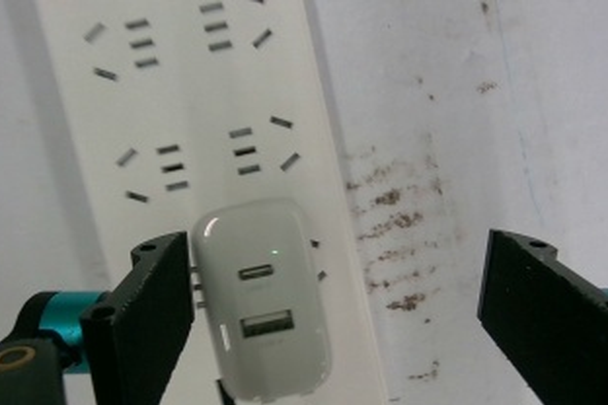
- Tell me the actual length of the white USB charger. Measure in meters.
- It's about 0.066 m long.
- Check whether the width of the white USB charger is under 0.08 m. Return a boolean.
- true
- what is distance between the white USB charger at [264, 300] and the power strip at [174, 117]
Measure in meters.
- Estimated: 0.068 m.
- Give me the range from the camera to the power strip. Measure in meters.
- 0.142 m or so.
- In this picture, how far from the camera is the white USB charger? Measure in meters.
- 0.140 m, roughly.
